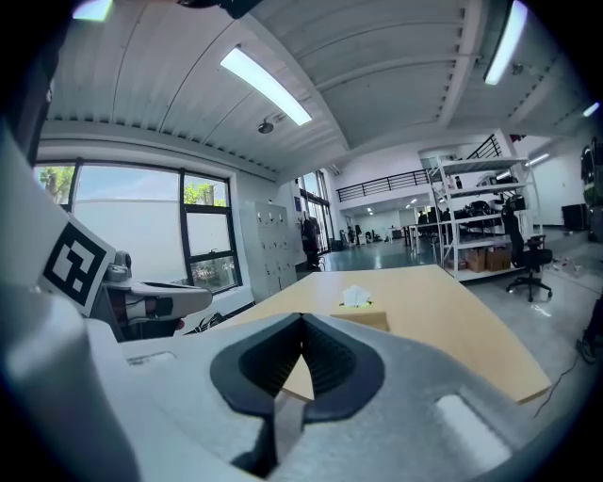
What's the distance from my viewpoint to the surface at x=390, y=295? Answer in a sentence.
Measured from the camera, the surface at x=390, y=295 is 0.58m away.
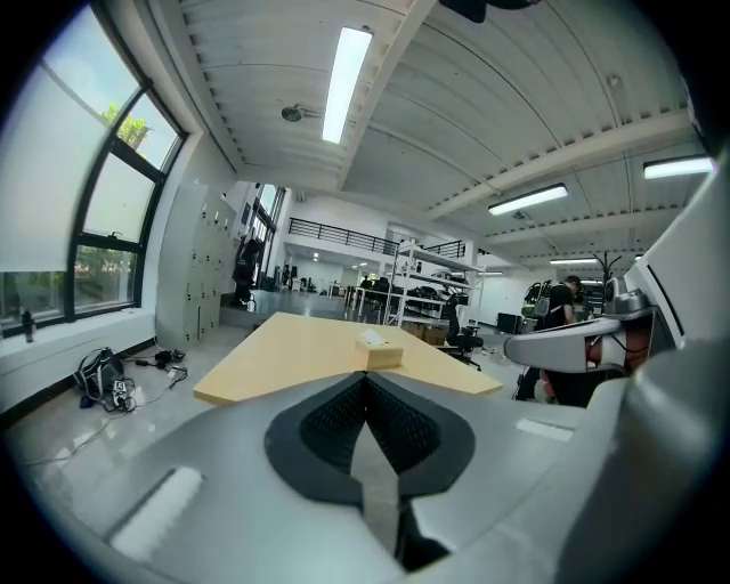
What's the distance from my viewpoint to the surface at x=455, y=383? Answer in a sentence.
Measured from the camera, the surface at x=455, y=383 is 0.54m away.
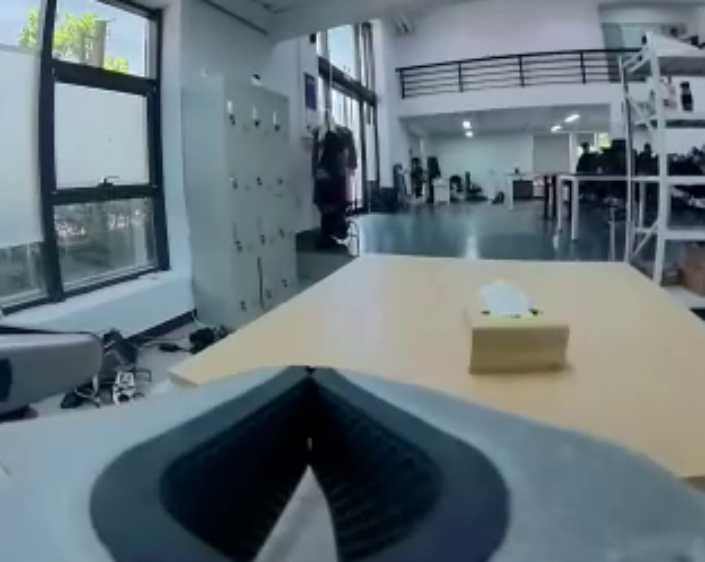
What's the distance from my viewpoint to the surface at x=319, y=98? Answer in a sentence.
Measured from the camera, the surface at x=319, y=98 is 3.99m away.
